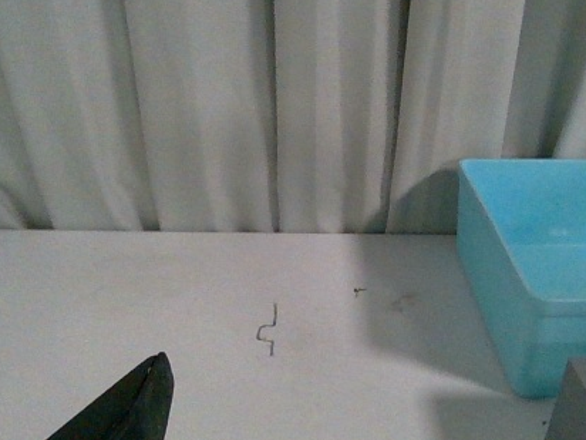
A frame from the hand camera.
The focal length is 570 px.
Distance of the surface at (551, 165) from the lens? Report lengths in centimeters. 56.1
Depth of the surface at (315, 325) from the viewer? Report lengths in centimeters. 50.7
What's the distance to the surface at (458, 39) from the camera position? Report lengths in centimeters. 50.2
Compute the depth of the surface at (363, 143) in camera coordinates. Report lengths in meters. 0.576
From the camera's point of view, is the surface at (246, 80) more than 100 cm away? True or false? False.
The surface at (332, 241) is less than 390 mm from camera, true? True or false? False.
